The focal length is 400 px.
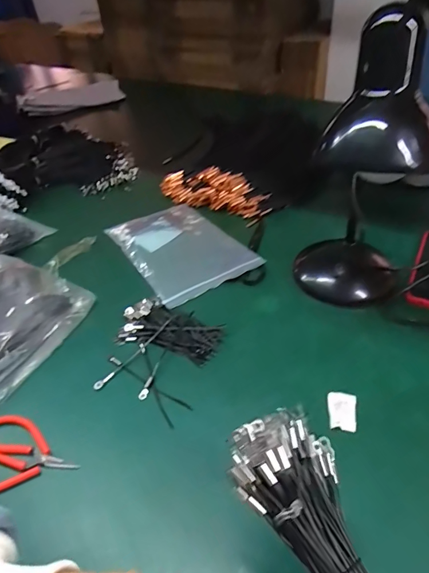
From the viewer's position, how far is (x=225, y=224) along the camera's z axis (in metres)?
0.703

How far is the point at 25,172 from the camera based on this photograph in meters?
0.790

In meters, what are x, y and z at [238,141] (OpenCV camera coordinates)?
(0.053, -0.320, 0.881)

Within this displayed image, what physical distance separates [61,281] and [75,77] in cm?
128.8

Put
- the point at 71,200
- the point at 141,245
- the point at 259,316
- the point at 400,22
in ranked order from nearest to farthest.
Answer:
the point at 400,22 → the point at 259,316 → the point at 141,245 → the point at 71,200

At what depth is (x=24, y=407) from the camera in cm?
43.2

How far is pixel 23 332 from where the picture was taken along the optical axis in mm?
476

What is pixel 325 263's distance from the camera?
56.5 cm

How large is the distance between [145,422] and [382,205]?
1.798 ft

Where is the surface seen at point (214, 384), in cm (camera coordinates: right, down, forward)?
(0.0, 10.7, 44.1)

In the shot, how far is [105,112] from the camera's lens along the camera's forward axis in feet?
3.995

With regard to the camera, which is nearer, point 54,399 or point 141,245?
point 54,399

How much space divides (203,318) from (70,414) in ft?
0.604

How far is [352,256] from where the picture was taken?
55.5cm

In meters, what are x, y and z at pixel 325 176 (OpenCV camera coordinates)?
(0.182, -0.181, 0.653)

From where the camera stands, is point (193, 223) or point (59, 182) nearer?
point (193, 223)

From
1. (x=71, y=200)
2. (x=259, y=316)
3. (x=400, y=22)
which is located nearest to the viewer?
(x=400, y=22)

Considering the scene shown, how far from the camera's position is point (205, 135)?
0.943 m

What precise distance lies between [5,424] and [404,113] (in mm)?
476

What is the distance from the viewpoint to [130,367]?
18.32 inches

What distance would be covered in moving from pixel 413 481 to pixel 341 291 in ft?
0.764

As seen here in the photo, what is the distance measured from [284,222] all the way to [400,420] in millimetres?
345

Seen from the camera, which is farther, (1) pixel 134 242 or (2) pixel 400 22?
(1) pixel 134 242
